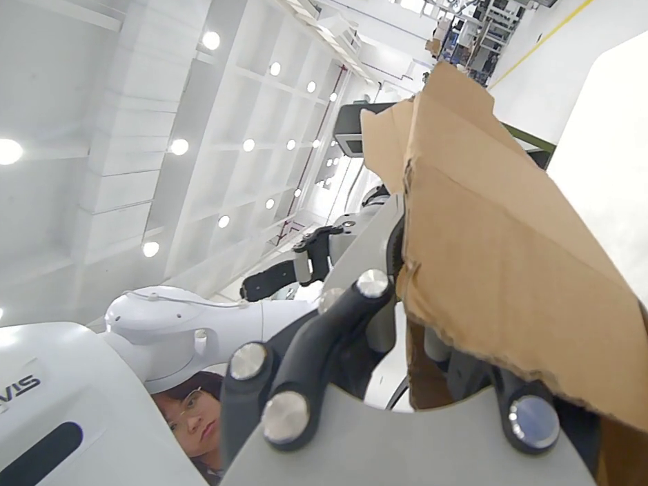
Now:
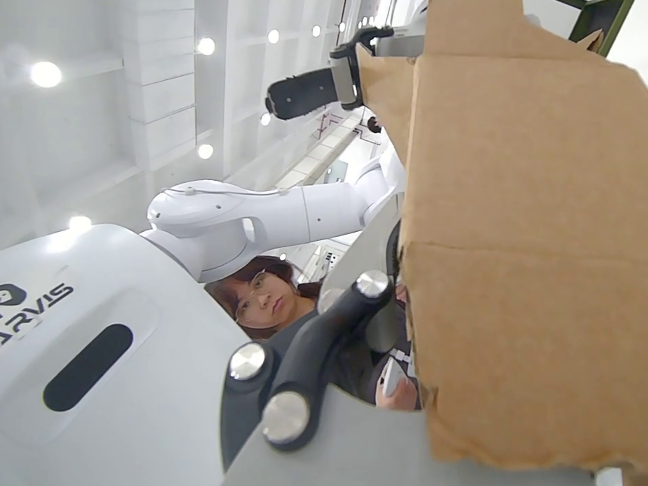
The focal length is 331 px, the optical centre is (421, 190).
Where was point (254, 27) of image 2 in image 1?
[231, 135]
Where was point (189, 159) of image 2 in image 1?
[131, 255]
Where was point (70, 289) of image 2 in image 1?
[37, 381]
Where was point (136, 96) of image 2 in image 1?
[91, 186]
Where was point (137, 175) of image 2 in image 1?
[68, 267]
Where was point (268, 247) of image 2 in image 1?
[215, 361]
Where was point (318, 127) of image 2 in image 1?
[278, 233]
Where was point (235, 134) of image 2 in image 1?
[186, 234]
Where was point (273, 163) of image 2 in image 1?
[220, 268]
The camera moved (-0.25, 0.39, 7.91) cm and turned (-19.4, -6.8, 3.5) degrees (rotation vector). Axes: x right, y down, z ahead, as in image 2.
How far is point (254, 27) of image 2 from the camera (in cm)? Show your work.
In image 1: (231, 135)
Lens distortion: small
Corrected for the turn = (231, 135) rotated by (19.4, 6.8, -3.5) degrees = (256, 28)
Disparity in x = 256 - 254 = 2 px, too small to triangulate
Depth by eye ≈ 468.5 cm
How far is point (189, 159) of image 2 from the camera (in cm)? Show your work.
In image 1: (131, 255)
Lens distortion: too large to triangulate
Depth by eye ≈ 442.1 cm
